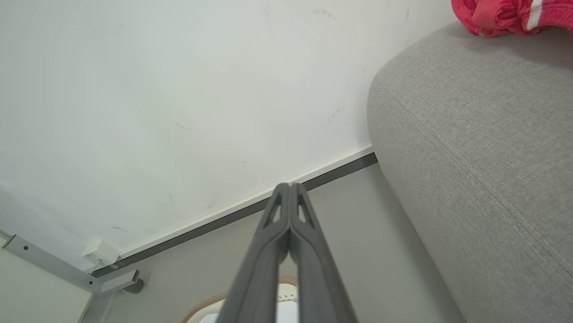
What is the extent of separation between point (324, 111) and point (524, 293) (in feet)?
1.727

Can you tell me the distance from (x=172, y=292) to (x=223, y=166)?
43.1cm

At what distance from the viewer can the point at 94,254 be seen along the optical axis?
2.798 ft

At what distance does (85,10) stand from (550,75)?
2.398 ft

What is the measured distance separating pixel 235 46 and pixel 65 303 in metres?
0.912

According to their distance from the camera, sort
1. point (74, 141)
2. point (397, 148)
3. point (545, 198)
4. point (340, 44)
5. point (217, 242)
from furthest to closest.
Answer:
point (217, 242) → point (74, 141) → point (340, 44) → point (397, 148) → point (545, 198)

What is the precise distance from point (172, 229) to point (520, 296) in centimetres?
91.9

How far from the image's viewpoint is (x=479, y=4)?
0.871 feet

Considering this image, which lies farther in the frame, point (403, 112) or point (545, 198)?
point (403, 112)

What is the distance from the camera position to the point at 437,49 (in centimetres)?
34.1

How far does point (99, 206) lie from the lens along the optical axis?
782mm

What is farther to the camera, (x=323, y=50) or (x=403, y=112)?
(x=323, y=50)

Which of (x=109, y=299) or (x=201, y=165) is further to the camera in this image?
(x=109, y=299)

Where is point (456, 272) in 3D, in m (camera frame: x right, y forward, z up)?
(0.184, 0.246, -0.120)

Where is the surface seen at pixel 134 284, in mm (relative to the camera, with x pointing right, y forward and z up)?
(-514, 790, -414)

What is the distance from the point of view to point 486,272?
19.0 centimetres

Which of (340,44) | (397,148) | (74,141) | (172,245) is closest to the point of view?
(397,148)

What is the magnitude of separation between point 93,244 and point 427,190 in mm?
1091

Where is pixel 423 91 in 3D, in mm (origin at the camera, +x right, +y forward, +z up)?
(176, 309, 90)

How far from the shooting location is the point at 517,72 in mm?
228

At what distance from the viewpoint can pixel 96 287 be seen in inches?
31.15

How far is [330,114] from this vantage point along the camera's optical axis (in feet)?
2.073

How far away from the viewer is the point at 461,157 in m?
0.228
